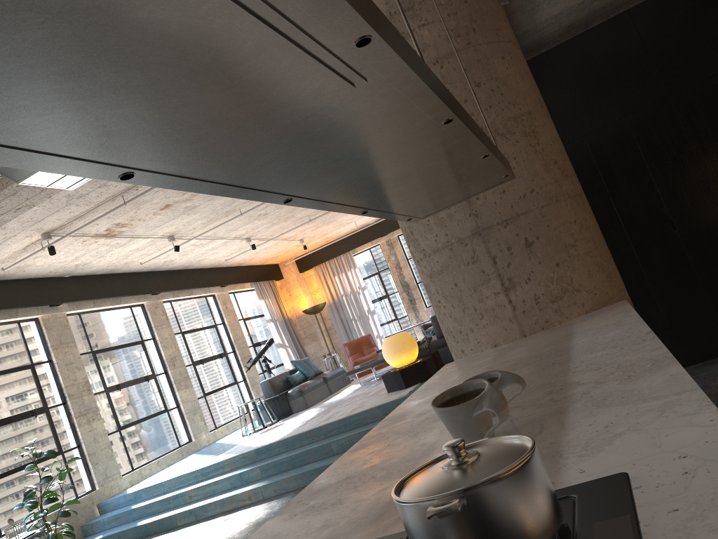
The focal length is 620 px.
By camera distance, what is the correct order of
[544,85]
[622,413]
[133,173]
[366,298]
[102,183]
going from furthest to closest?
[366,298], [102,183], [544,85], [622,413], [133,173]

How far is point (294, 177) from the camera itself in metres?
1.54

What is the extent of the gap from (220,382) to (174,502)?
4.58m

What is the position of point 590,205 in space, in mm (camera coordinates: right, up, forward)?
(2048, 567, 5494)

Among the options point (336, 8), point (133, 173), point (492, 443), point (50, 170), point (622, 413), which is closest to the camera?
point (336, 8)

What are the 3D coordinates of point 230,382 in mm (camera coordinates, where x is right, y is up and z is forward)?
(-2548, -2242, 12314)

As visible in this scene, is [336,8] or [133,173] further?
[133,173]

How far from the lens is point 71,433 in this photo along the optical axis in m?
8.54

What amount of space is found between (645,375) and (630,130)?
177 inches

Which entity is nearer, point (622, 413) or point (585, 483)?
point (585, 483)

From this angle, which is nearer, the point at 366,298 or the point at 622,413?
the point at 622,413

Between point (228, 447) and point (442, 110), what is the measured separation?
841cm

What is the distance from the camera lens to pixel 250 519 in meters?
6.04

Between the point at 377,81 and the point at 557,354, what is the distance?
149 cm

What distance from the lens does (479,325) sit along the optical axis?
3.37 m

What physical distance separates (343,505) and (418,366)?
631 cm

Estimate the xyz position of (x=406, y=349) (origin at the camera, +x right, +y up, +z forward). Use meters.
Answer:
(0.58, -0.98, 7.68)

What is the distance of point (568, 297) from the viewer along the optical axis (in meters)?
3.22

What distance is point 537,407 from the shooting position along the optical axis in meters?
1.56

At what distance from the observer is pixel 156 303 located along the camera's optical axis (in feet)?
36.5

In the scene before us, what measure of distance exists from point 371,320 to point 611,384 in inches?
542

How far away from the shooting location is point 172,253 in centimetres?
1031

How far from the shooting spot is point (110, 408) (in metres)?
9.33
